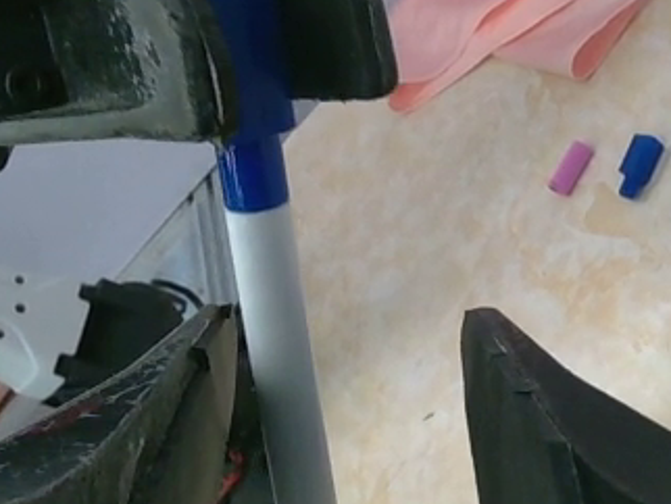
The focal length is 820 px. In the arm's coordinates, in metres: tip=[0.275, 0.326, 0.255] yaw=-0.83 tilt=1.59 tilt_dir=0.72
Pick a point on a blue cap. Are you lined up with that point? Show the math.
Blue cap: at (244, 36)
Going straight down, the gripper lands at: (352, 319)
Offset right in the image ≈ 0.036 m, after correcting for the viewing angle (in raw pixels, the point is left of the landing spot)
Offset up in the image ≈ -0.003 m
Image right, in the arm's axes = (cos(yaw), sin(yaw)) = (cos(-0.83), sin(-0.83)) = (0.675, -0.738)
Image up, in the arm's axes = (-sin(yaw), cos(yaw)) = (0.738, 0.675)
Move = offset right × image right + offset up × image up = 0.036 × (0.675, -0.738) + (-0.003) × (0.738, 0.675) = (0.022, -0.029) m
New position = tip + move = (0.275, 0.326) + (0.022, -0.029) = (0.297, 0.297) m
Length of the move = √(0.022² + (-0.029)²) = 0.036 m
Lined up (within 0.02 m)? 0.036 ≥ 0.02, so no
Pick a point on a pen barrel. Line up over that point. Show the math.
Pen barrel: at (280, 390)
Going straight down, the gripper lands at: (352, 319)
Offset right in the image ≈ 0.007 m, after correcting for the viewing angle (in raw pixels, the point is left of the landing spot)
Offset up in the image ≈ -0.027 m
Image right, in the arm's axes = (cos(yaw), sin(yaw)) = (cos(-0.83), sin(-0.83)) = (0.675, -0.738)
Image up, in the arm's axes = (-sin(yaw), cos(yaw)) = (0.738, 0.675)
Move = offset right × image right + offset up × image up = 0.007 × (0.675, -0.738) + (-0.027) × (0.738, 0.675) = (-0.015, -0.023) m
New position = tip + move = (0.275, 0.326) + (-0.015, -0.023) = (0.260, 0.303) m
Length of the move = √((-0.015)² + (-0.023)²) = 0.027 m
Lined up already (within 0.02 m)? 0.027 ≥ 0.02, so no
